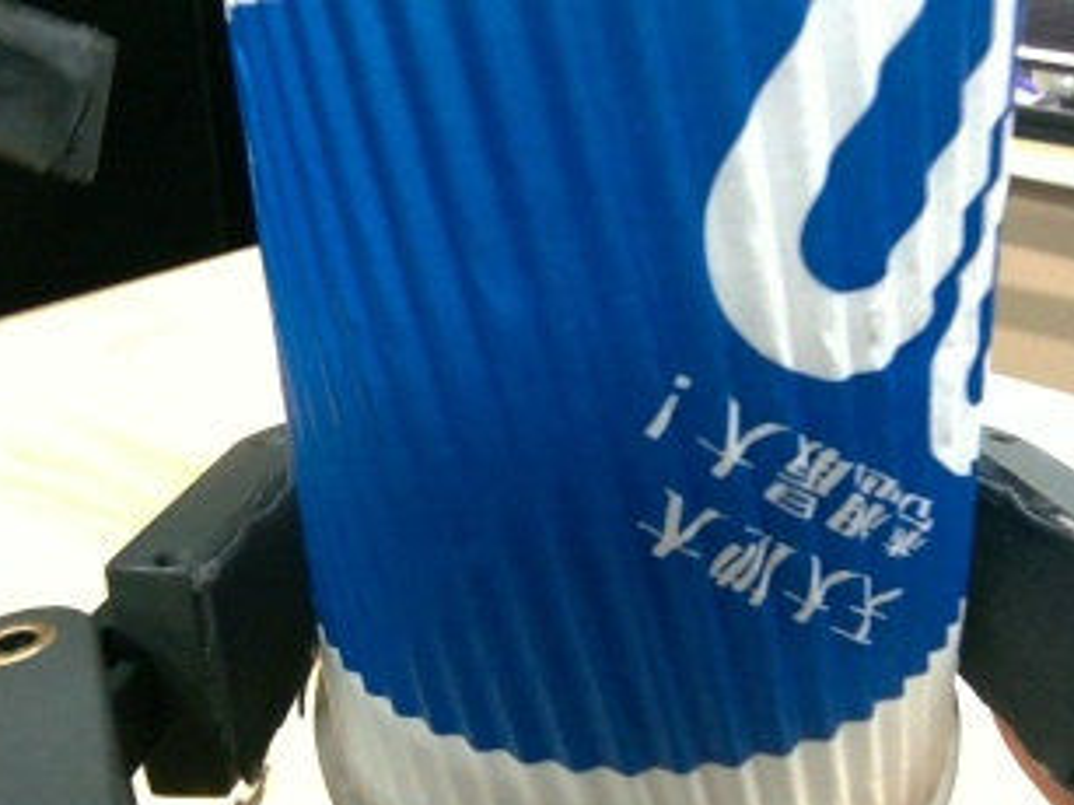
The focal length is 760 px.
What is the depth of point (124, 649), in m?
0.066
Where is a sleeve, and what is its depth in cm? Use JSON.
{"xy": [613, 376], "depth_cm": 5.0}
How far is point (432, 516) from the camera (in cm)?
5.4
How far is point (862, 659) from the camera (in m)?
0.060
